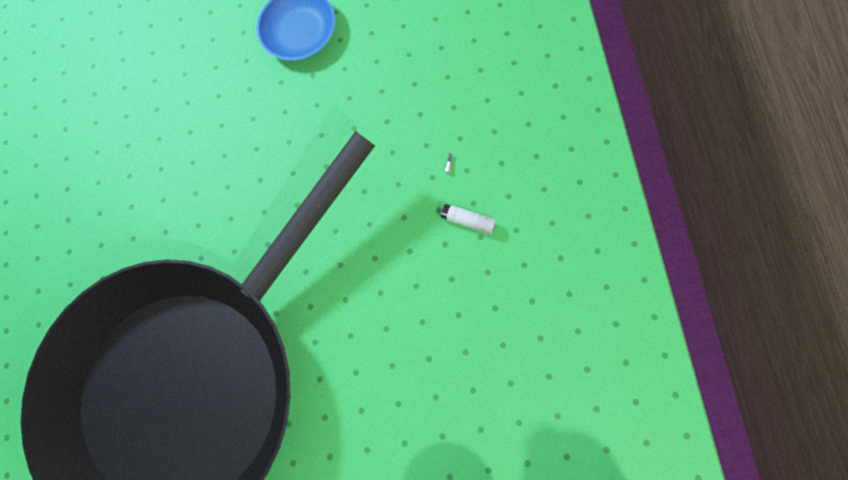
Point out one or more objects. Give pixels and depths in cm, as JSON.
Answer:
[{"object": "battery", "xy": [468, 218], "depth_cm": 55.5}]

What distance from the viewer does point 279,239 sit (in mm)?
528

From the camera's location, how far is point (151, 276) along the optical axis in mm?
556

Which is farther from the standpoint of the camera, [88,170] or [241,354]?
[88,170]

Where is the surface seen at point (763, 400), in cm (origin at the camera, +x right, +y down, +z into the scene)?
(56.1, 26.5, 100.5)

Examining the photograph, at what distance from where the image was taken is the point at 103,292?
55.2cm

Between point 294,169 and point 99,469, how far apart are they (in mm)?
325

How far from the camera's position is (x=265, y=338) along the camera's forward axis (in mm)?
551

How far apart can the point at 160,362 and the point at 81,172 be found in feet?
0.722

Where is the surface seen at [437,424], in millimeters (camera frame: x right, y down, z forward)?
(12, 161, 530)

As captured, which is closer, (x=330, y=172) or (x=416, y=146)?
(x=330, y=172)

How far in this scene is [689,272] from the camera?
3.861 ft

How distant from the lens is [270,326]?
0.524 m

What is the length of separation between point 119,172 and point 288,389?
0.981ft

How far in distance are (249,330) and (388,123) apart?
9.39 inches

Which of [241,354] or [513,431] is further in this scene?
[241,354]

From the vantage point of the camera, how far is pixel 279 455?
21.17 inches

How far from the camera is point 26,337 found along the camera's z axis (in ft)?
1.931
